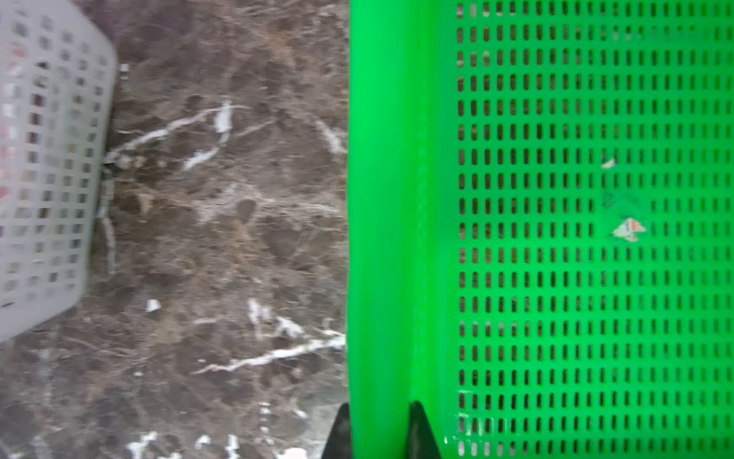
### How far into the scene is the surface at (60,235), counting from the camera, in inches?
The surface at (60,235) sits about 9.0 in away.

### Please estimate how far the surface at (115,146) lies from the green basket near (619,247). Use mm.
357 mm or so.

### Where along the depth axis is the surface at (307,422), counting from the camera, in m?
Roughly 0.224 m.

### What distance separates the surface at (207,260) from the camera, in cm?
It's 24.3 cm away.

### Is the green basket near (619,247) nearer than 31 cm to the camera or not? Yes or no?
Yes

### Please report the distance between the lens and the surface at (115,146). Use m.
Maybe 0.262 m.

